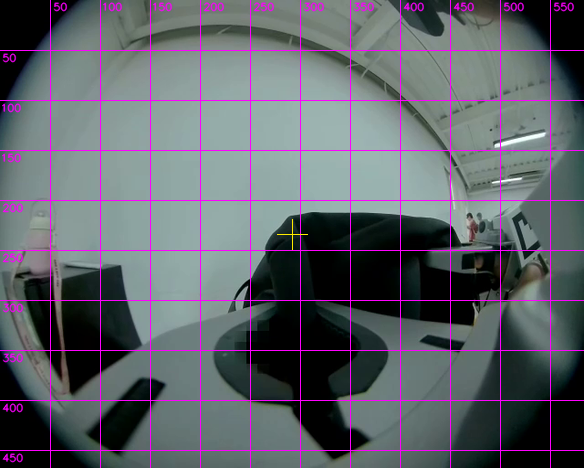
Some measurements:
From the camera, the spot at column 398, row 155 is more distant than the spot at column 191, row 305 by 18in.
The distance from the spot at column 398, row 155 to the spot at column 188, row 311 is 61in.
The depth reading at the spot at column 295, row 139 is 21in.
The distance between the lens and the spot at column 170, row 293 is 14in.
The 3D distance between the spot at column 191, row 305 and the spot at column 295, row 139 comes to 30in.
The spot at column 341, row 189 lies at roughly 24in from the camera.
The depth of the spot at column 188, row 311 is 15in.
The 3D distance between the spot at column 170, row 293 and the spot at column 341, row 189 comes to 32in.
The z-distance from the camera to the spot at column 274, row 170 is 20in.
